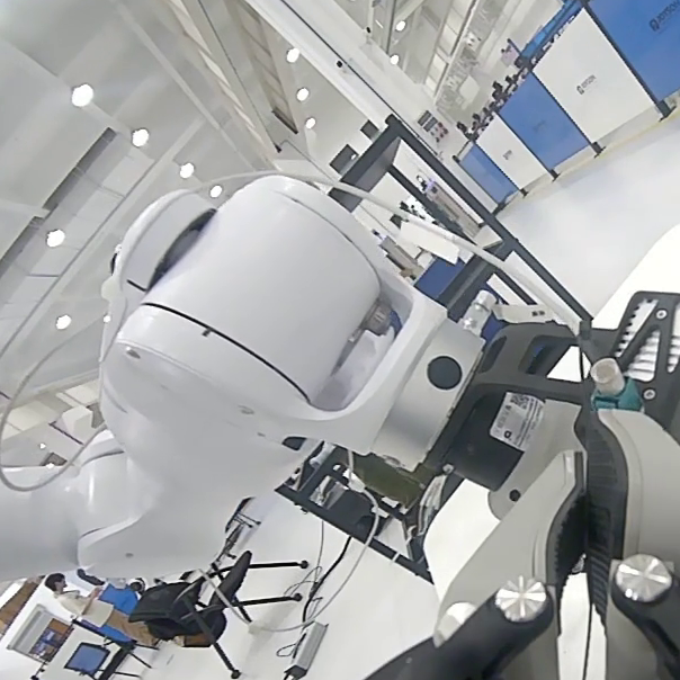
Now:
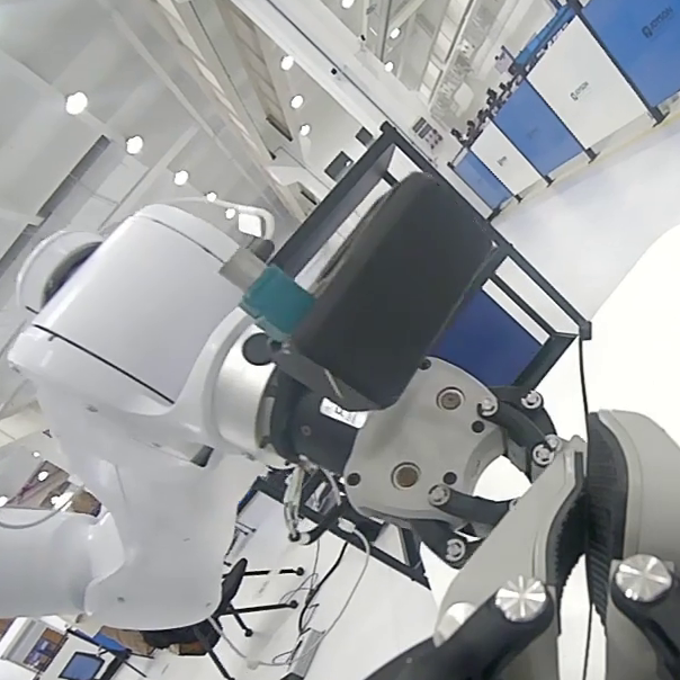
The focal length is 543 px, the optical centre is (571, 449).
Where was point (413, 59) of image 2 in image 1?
[419, 51]
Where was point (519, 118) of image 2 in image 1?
[525, 112]
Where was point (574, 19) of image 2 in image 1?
[581, 12]
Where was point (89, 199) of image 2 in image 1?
[95, 192]
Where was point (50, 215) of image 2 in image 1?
[56, 208]
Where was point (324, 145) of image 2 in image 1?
[330, 138]
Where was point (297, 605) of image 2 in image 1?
[301, 597]
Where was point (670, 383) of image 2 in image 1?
hidden
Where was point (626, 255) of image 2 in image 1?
[632, 250]
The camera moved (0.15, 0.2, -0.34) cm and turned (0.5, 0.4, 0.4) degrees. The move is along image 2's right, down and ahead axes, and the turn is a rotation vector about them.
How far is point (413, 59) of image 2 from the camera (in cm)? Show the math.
Same point in image 1: (419, 51)
Lens distortion: too large to triangulate
Depth ≈ 544.4 cm
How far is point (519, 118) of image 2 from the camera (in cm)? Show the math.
Same point in image 1: (525, 112)
Lens distortion: too large to triangulate
Depth ≈ 514.7 cm
